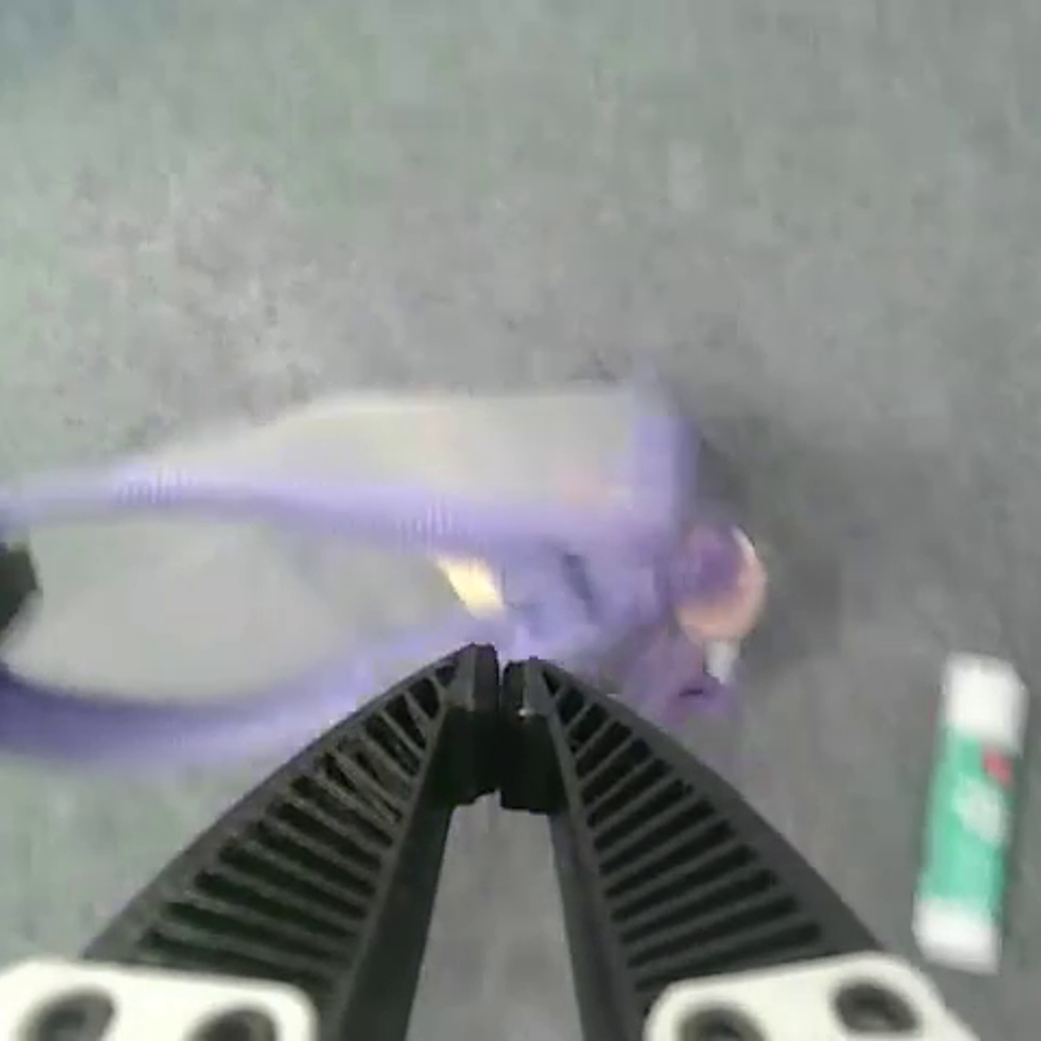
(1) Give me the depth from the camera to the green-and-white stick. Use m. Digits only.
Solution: 0.286
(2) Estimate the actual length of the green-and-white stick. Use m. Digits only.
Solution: 0.089
